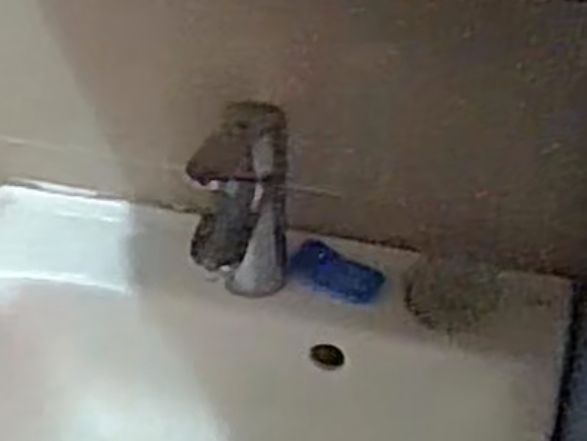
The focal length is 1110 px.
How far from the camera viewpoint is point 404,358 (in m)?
0.825

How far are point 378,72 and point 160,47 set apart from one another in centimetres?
17.9

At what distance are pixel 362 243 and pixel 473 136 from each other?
123mm

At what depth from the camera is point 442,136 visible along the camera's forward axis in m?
0.828

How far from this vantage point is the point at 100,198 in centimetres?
89.7

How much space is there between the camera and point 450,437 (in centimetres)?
79.4

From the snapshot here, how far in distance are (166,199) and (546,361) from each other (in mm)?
340

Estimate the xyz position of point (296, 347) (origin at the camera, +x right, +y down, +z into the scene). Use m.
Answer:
(0.002, 0.097, 0.844)

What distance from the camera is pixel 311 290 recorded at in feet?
2.827

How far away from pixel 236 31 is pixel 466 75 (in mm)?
189

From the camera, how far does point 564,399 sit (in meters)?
0.763

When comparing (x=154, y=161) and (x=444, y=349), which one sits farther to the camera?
(x=154, y=161)

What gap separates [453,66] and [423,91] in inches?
1.15

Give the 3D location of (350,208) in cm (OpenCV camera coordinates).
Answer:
(4.5, -0.9, 86.9)

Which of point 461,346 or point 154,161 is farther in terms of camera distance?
point 154,161

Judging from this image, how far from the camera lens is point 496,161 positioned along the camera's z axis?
802 mm

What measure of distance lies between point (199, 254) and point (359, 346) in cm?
15.8

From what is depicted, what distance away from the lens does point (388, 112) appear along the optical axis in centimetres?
84.8

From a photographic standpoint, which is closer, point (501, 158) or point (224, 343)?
point (501, 158)

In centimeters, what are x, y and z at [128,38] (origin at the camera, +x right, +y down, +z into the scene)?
(-13.1, -14.4, 89.7)

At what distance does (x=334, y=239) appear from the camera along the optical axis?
87.4cm
